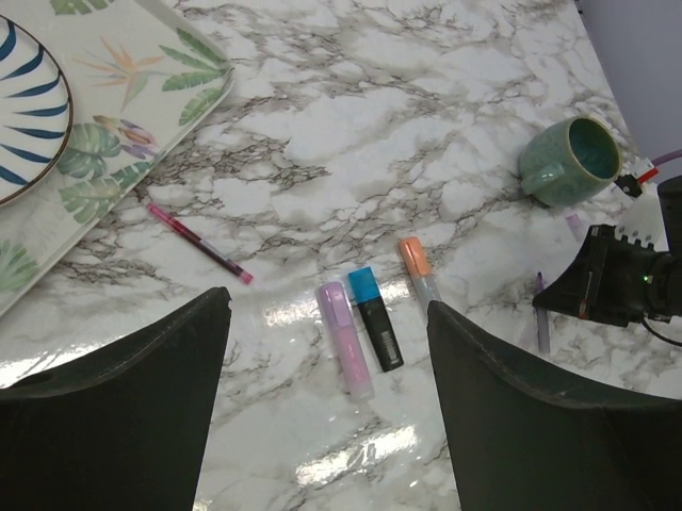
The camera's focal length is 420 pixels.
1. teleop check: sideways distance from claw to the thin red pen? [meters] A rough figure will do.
0.14 meters to the left
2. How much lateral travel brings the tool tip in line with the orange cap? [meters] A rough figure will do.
0.09 meters to the right
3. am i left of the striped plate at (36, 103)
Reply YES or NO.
NO
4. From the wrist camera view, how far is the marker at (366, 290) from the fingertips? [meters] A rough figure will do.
Approx. 0.27 meters
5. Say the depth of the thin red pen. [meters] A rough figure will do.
Approx. 0.38 meters
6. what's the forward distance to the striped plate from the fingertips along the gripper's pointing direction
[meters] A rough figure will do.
Approx. 0.25 meters
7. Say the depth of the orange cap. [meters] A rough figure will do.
Approx. 0.45 meters
